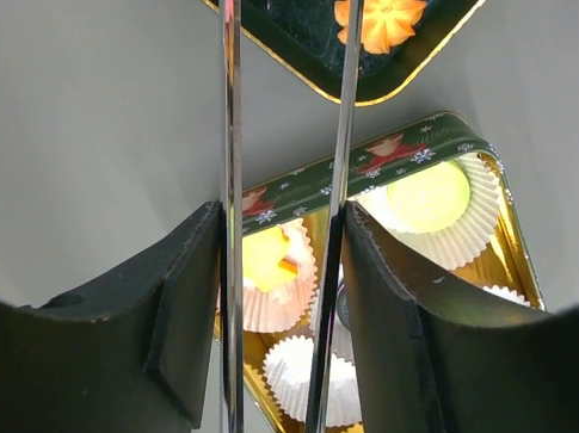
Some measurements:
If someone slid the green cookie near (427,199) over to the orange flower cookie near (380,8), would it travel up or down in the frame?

Up.

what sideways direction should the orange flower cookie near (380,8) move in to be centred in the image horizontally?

Left.

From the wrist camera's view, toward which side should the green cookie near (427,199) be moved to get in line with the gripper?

Left.

